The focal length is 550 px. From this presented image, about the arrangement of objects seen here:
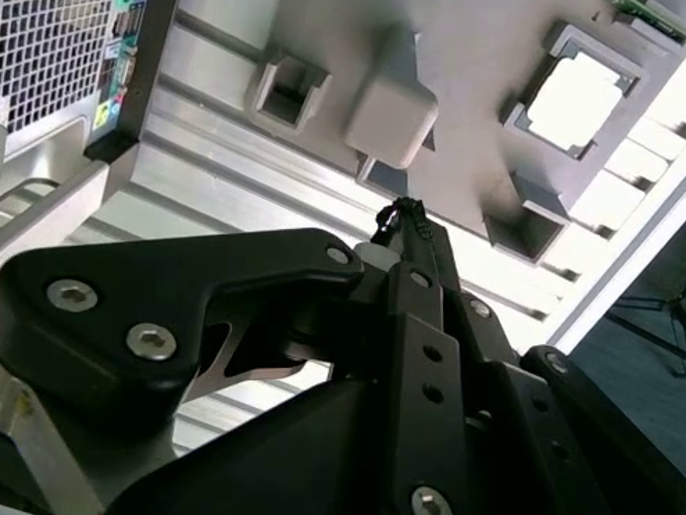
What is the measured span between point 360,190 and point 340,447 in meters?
0.305

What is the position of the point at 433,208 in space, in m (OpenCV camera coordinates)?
(0.061, -0.032, 0.368)

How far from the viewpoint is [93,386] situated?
0.239 feet

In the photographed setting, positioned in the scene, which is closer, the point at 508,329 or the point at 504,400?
the point at 504,400

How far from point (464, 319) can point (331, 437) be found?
5.3 cm

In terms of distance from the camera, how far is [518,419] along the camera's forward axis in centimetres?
8.8

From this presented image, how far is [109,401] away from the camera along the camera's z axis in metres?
0.073

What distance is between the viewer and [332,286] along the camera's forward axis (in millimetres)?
111

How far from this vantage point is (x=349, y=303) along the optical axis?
0.113 metres

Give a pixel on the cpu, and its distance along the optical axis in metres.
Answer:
(575, 100), 0.308 metres

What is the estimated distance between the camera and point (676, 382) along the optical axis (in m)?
1.458

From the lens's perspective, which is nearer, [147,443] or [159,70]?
[147,443]

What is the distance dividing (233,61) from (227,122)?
0.038m

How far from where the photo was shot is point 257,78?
13.42 inches

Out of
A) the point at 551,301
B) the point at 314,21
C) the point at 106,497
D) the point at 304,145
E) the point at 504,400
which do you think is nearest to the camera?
the point at 106,497

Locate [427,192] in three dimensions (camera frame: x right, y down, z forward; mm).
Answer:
(56, -43, 362)

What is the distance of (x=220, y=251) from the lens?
4.04 inches

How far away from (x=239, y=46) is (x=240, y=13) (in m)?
0.019
